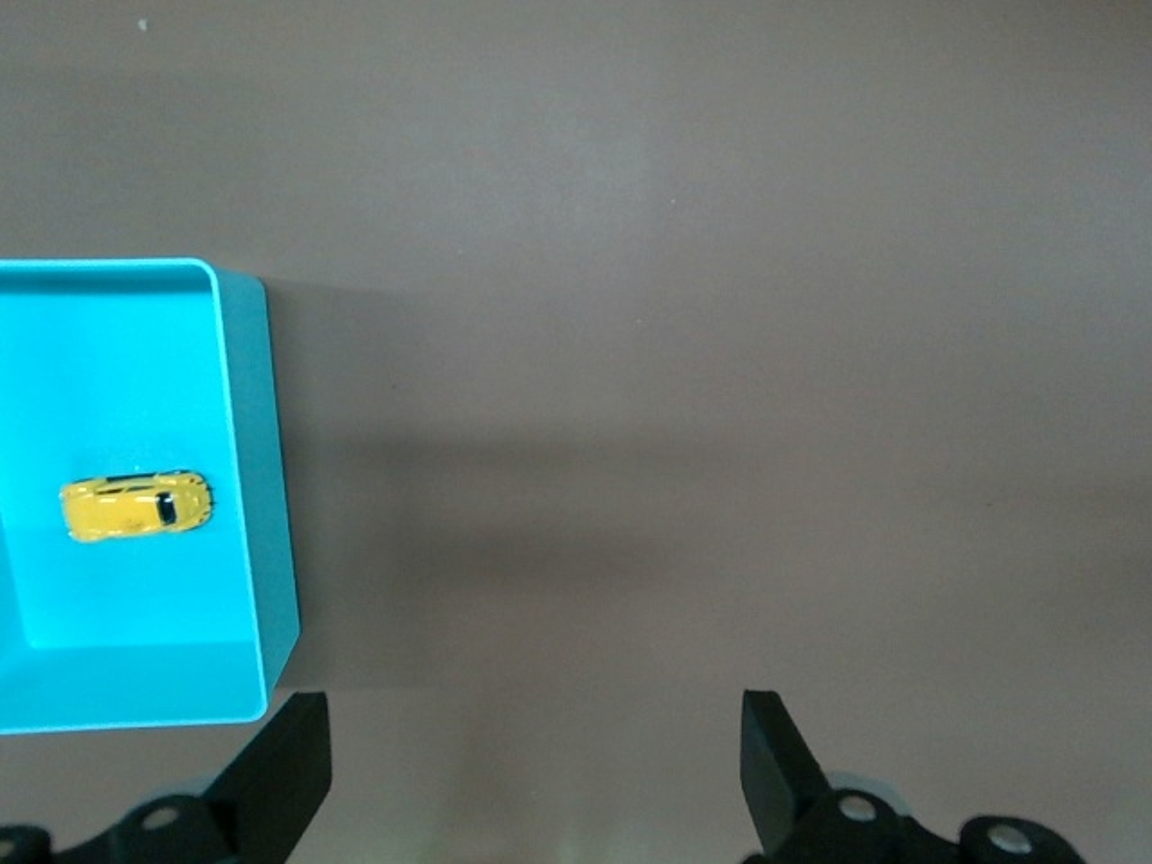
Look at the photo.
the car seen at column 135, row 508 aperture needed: 1.8 inches
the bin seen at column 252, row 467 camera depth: 18.9 inches
